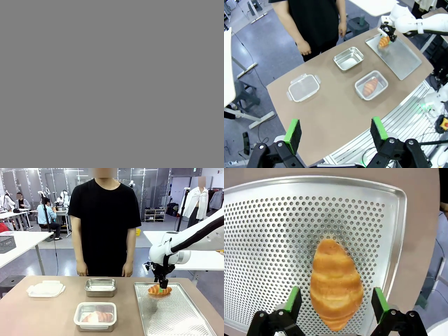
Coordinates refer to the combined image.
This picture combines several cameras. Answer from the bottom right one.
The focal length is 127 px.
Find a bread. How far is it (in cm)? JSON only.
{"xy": [335, 287], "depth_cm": 13.4}
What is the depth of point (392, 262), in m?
0.17
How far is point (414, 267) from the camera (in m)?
0.18
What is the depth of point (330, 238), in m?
0.16
